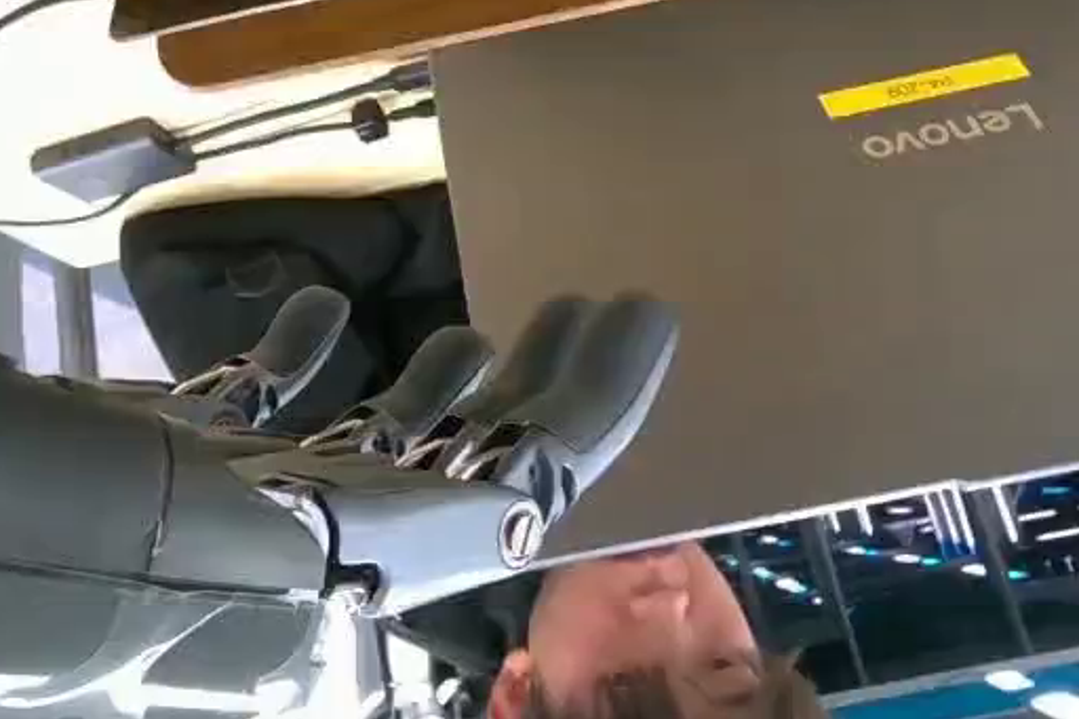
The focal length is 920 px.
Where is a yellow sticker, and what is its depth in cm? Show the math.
Pixel: (850, 102)
Edges: (824, 107), (1025, 63)
Apparent size = sqrt((1025 - 824)^2 + (107 - 63)^2) = 206 px
Real size: about 7.7 cm
Depth = focal length * real size / apparent size = 920 * 7.7 / 206 = 34.4 cm
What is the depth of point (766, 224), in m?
0.328
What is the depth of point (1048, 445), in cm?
26.4
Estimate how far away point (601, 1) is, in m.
0.176
